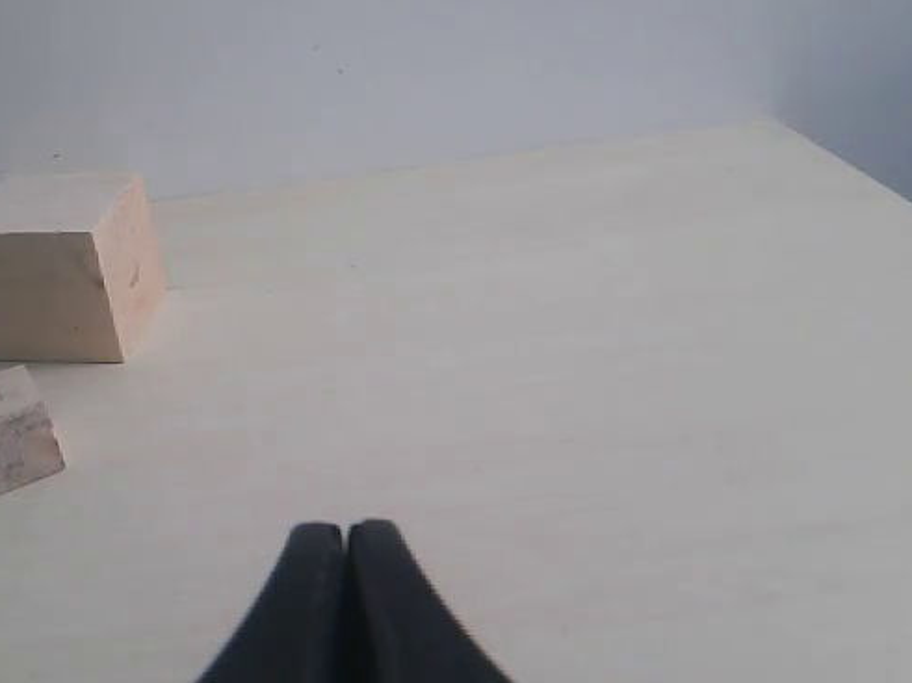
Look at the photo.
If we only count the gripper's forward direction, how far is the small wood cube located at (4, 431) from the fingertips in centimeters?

25

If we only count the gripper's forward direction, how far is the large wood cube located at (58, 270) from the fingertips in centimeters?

34

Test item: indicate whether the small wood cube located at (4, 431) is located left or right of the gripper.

left

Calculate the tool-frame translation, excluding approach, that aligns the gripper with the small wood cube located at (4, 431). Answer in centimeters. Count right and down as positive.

[-14, 10]

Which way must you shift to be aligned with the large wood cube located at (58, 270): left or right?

left

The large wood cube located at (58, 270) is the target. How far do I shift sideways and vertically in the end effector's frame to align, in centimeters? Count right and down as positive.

[-13, 6]

